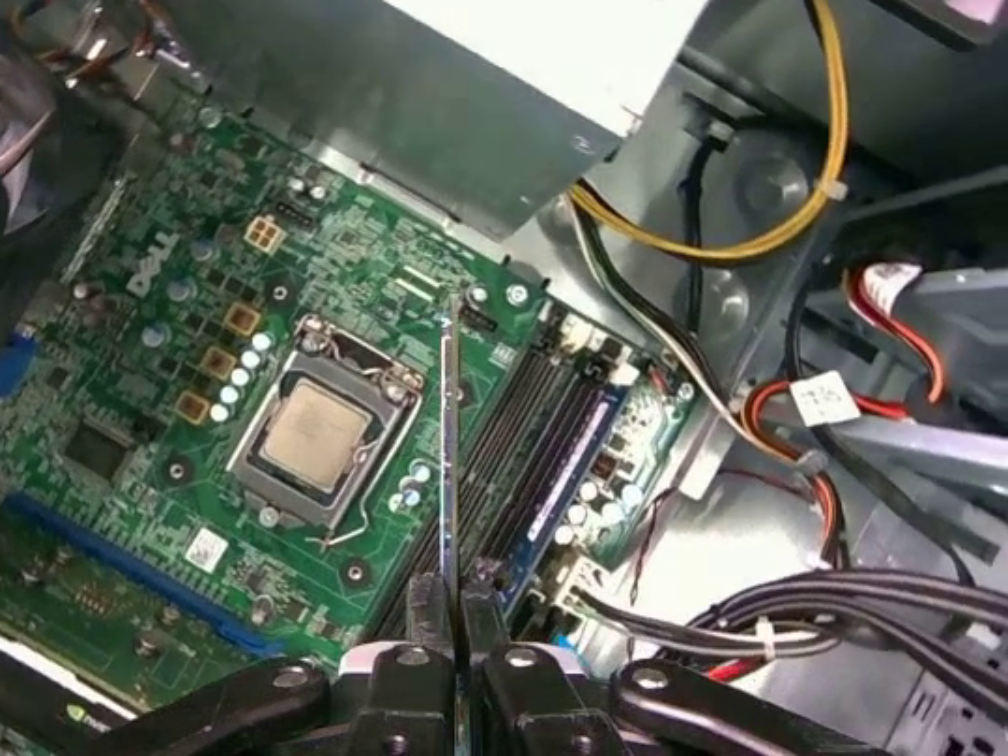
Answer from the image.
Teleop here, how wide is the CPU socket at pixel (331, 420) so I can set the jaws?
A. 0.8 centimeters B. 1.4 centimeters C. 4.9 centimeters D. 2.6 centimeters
C
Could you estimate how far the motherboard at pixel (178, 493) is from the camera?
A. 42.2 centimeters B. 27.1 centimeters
B
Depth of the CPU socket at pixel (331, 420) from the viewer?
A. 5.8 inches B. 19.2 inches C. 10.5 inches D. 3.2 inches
C
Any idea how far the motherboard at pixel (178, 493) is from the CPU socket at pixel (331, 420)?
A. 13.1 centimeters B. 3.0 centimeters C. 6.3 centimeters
C
